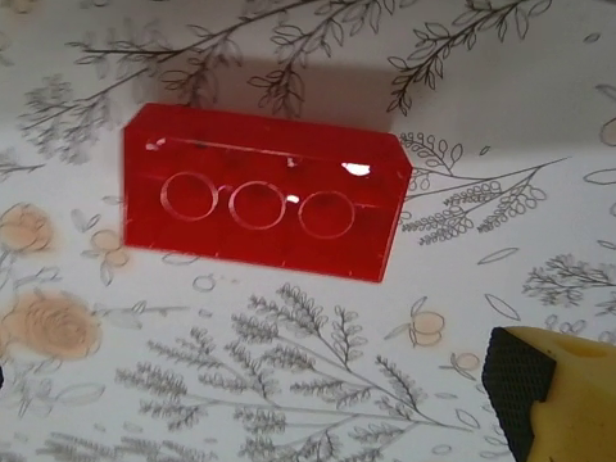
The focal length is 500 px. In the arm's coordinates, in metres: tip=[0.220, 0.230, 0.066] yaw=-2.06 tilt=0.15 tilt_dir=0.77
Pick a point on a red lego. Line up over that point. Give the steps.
Red lego: at (254, 189)
Spot straight below the gripper: (258, 263)
Error right in the image ≈ -0.001 m
Error up in the image ≈ 0.020 m
Image right, in the arm's axes = (cos(yaw), sin(yaw)) = (cos(-2.06), sin(-2.06)) = (-0.470, -0.883)
Image up, in the arm's axes = (-sin(yaw), cos(yaw)) = (0.883, -0.470)
Move = error right × image right + error up × image up = -0.001 × (-0.470, -0.883) + 0.020 × (0.883, -0.470) = (0.018, -0.009) m
Target = tip + move = (0.220, 0.230) + (0.018, -0.009) = (0.238, 0.221) m
Length of the move = √(0.018² + (-0.009)²) = 0.02012 m
Already lined up (within 0.02 m)? 0.02012 ≥ 0.02, so no
